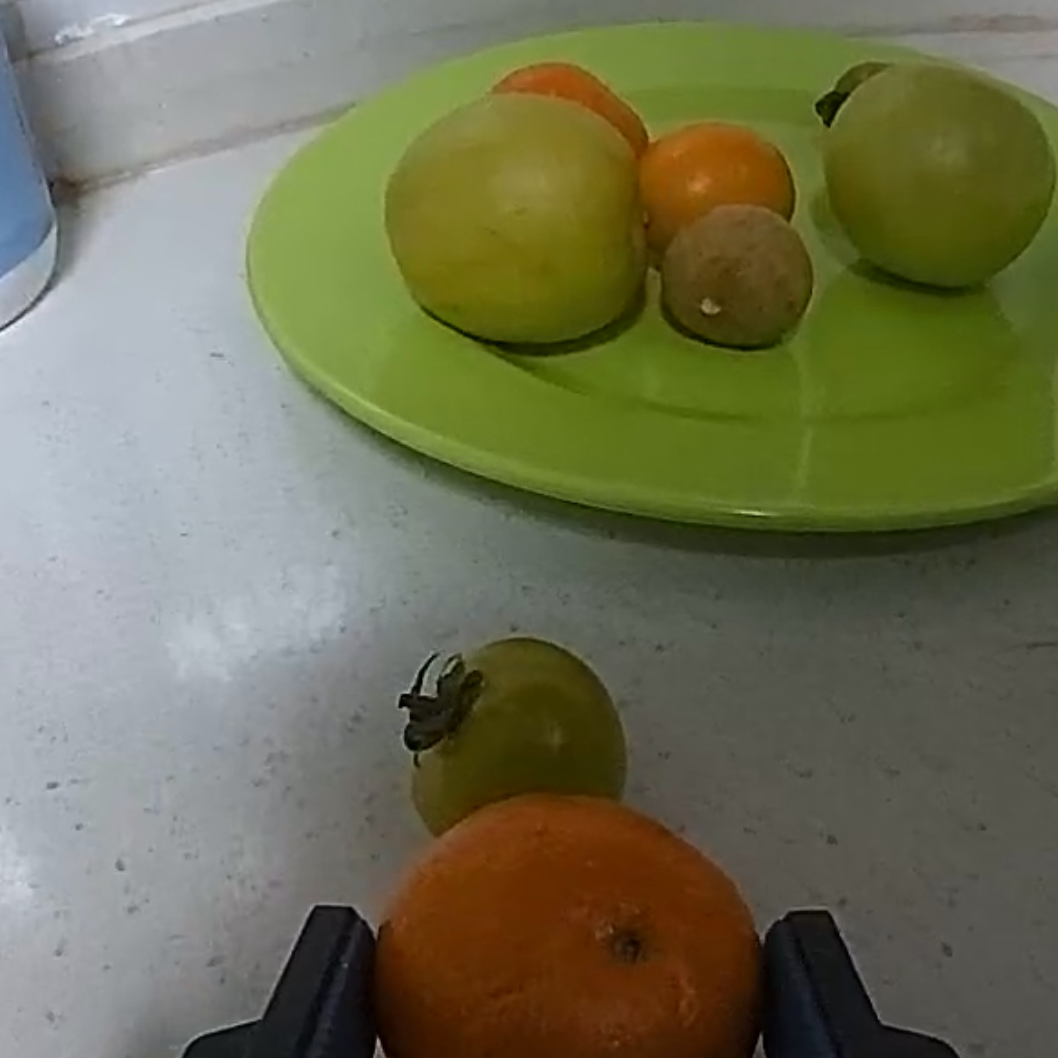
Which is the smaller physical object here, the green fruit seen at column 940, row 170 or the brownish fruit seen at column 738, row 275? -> The brownish fruit
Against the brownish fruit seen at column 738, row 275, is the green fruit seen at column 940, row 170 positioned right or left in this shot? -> Right
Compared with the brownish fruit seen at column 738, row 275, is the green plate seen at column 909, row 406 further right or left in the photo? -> Right
